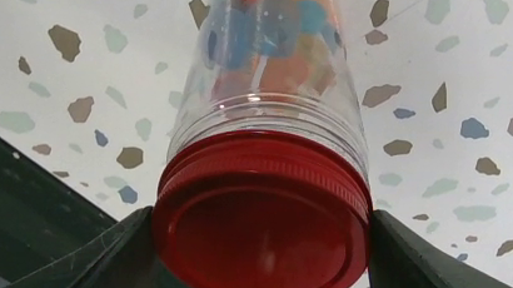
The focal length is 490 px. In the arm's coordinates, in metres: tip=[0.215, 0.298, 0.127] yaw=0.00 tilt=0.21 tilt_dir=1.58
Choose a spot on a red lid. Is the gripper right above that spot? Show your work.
Red lid: at (263, 213)
Spot straight below the gripper: (261, 218)
Gap right in the image ≈ 0.001 m
Gap up in the image ≈ 0.004 m
Image right, in the arm's axes = (cos(yaw), sin(yaw)) = (cos(0.00), sin(0.00)) = (1.000, 0.000)
Image up, in the arm's axes = (-sin(yaw), cos(yaw)) = (0.000, 1.000)
Move = gap right × image right + gap up × image up = 0.001 × (1.000, 0.000) + 0.004 × (0.000, 1.000) = (0.001, 0.004) m
Target = tip + move = (0.215, 0.298) + (0.001, 0.004) = (0.216, 0.302) m
Length of the move = √(0.001² + 0.004²) = 0.004 m
Lined up (within 0.02 m)? 0.004 < 0.02, so yes
